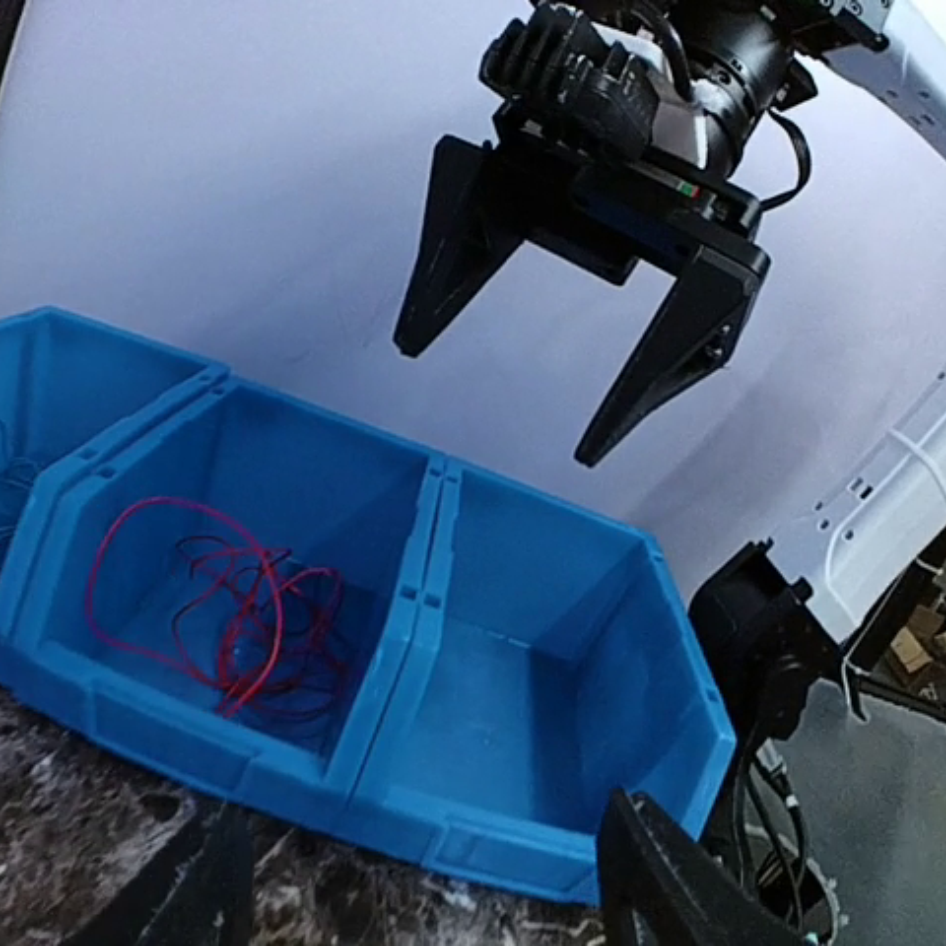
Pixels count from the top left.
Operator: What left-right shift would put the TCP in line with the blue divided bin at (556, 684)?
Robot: right: 95 mm
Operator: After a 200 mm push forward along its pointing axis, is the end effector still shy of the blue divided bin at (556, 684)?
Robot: yes
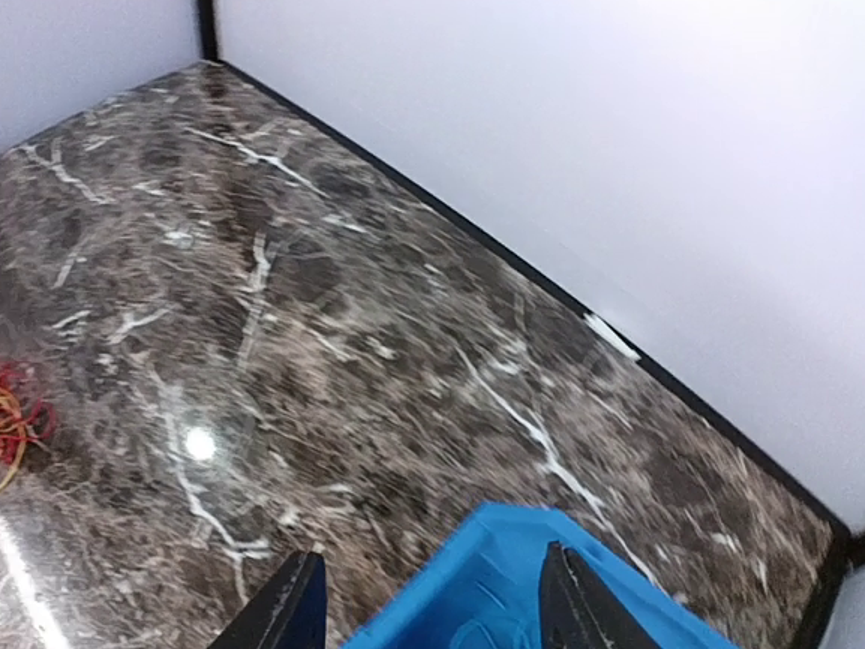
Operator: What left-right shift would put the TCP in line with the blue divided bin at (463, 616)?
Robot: right: 22 mm
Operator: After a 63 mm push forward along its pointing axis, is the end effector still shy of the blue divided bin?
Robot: yes
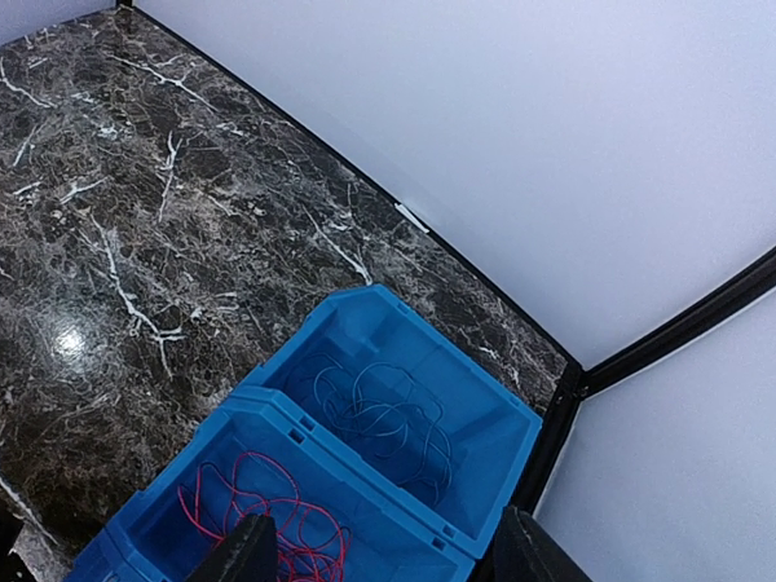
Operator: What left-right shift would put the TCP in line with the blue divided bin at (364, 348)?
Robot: left: 23 mm
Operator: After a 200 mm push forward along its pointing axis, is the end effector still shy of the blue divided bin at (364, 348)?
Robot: yes
